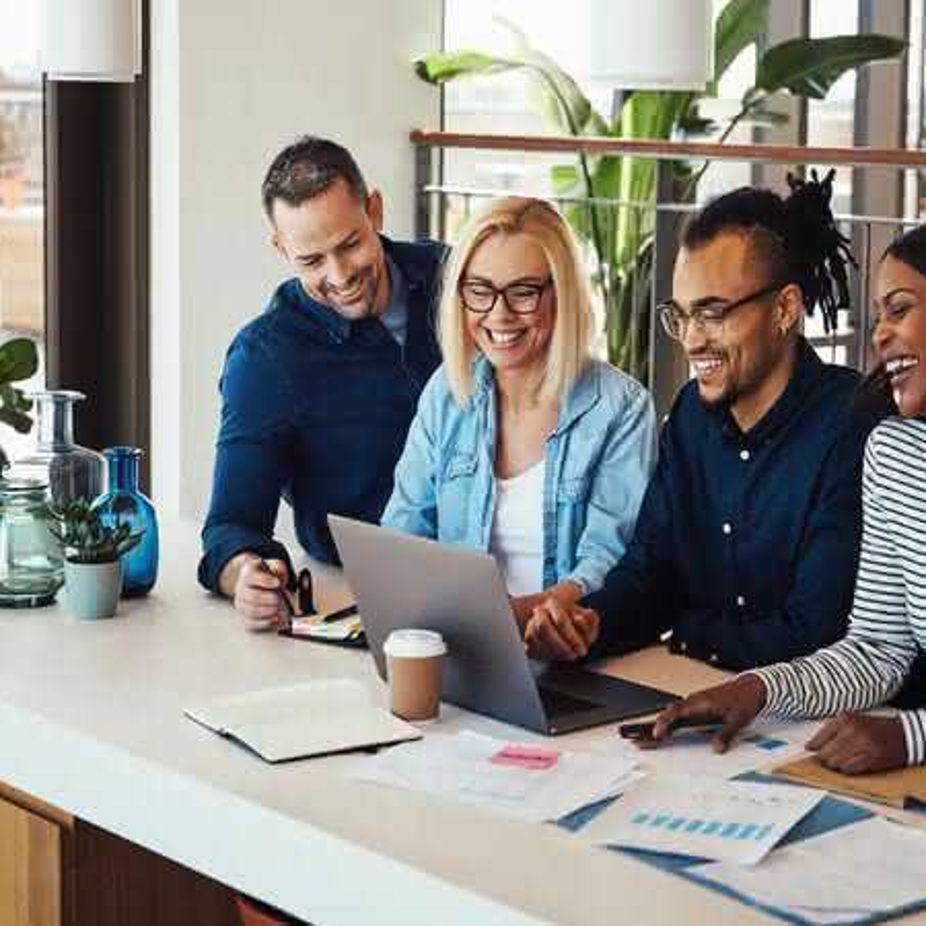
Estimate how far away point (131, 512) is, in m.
2.713
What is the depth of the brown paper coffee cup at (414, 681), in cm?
220.3
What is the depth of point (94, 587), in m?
2.611
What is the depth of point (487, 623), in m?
2.234
